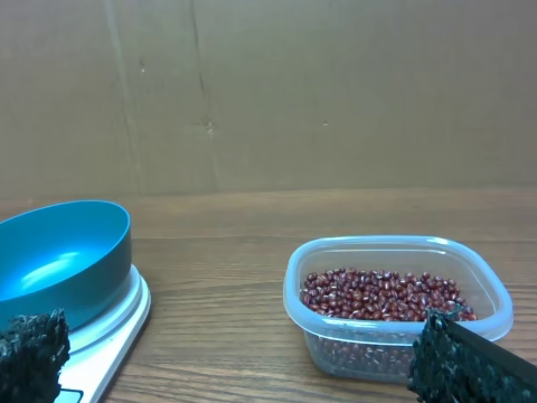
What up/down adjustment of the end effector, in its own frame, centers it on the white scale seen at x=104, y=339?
down: 17.4 centimetres
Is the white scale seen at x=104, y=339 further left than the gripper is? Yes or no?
yes
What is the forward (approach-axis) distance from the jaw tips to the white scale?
16.6 centimetres
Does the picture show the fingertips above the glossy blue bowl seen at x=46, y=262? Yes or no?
no
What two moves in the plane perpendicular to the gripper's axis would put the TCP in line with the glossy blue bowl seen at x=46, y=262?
left: 22.2 centimetres, then down: 15.6 centimetres
